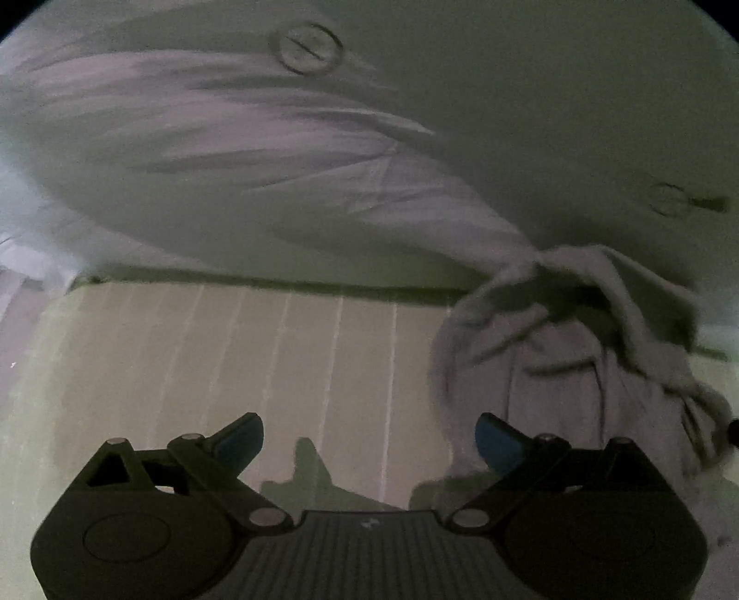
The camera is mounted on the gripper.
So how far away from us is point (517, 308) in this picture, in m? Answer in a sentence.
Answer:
The estimated depth of point (517, 308) from the camera is 0.199m.
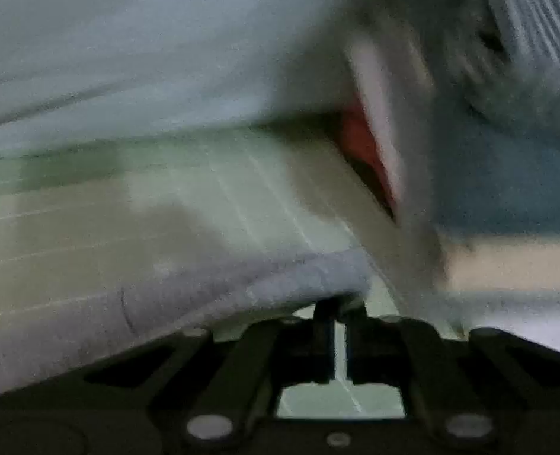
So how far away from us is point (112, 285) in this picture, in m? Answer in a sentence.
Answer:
The estimated depth of point (112, 285) from the camera is 0.251m.
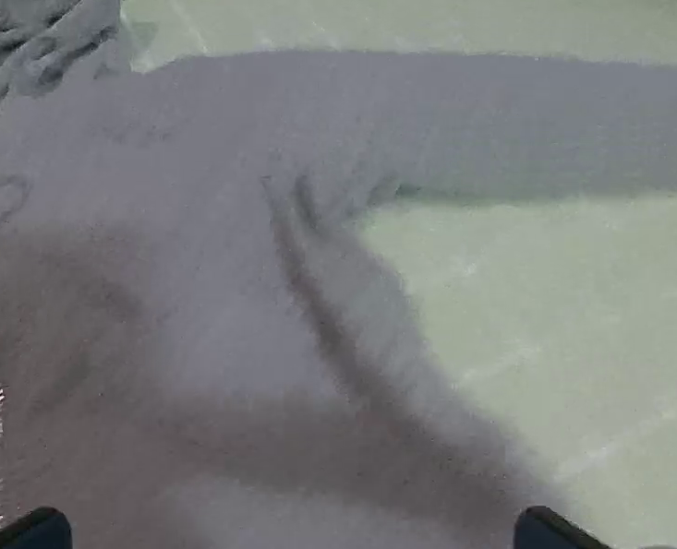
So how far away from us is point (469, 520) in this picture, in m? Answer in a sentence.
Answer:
The estimated depth of point (469, 520) from the camera is 0.189m.
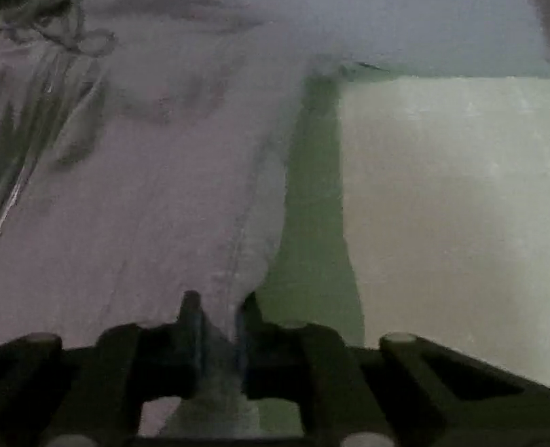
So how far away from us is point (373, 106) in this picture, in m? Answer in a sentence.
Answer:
The estimated depth of point (373, 106) from the camera is 0.215m.
